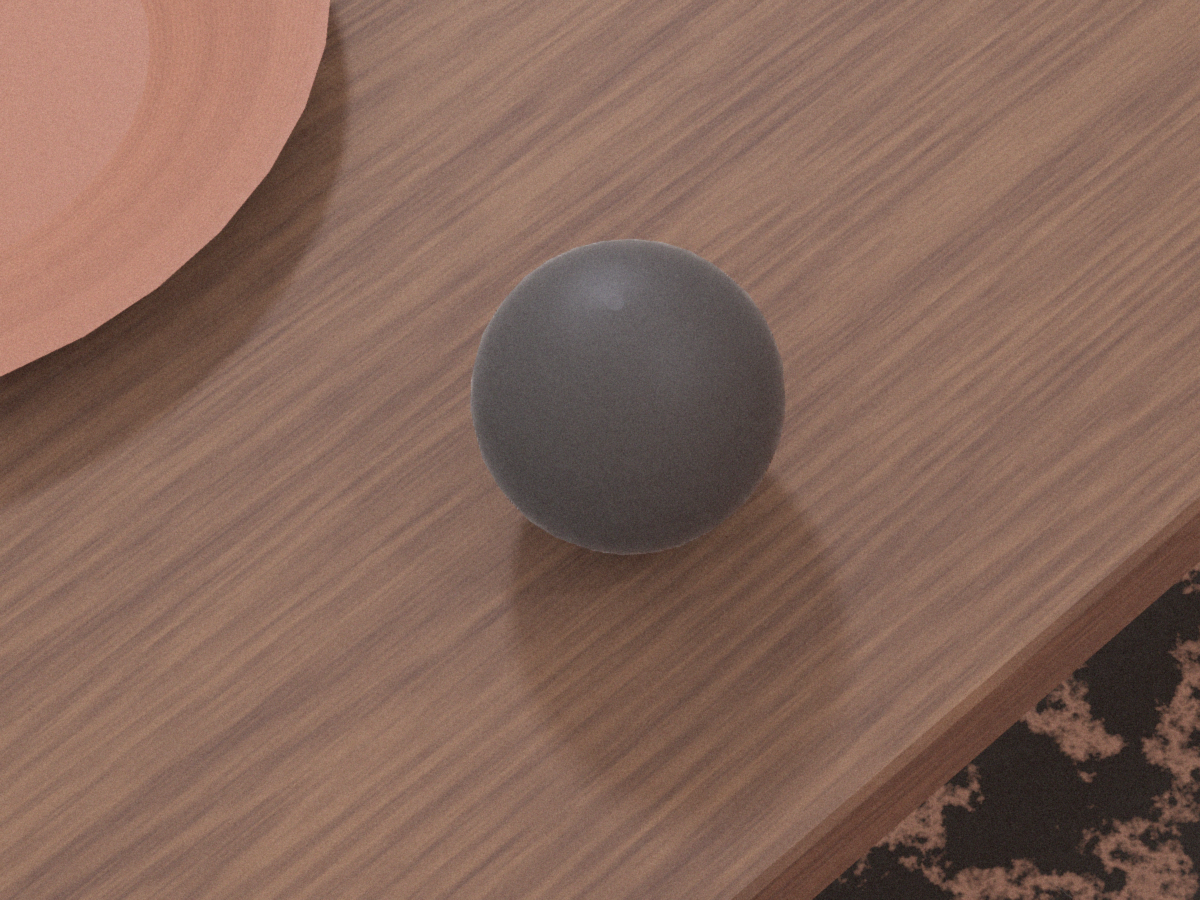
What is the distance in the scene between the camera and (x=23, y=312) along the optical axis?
0.607 m

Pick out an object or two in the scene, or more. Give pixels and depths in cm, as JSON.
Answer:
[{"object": "ball", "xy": [628, 396], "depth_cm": 52.4}]

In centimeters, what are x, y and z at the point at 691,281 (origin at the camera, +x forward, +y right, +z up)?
(53.7, 1.9, 3.4)

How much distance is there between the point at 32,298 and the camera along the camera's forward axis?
611 millimetres

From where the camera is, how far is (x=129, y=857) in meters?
0.545

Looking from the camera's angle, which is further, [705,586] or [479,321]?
[479,321]

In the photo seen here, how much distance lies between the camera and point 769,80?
2.120ft

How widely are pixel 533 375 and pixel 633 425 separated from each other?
23 millimetres

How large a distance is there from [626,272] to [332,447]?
0.097 meters

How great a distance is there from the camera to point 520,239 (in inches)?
24.63

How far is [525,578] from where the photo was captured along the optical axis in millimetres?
574

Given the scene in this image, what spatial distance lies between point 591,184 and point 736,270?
0.044 metres

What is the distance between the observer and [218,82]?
25.40 inches

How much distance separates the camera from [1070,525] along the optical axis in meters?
0.570

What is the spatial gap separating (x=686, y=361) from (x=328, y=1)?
0.170 metres

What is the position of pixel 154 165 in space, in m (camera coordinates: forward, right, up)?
(0.636, -0.108, 0.069)

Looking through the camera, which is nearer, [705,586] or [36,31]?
[705,586]

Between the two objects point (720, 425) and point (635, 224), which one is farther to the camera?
point (635, 224)
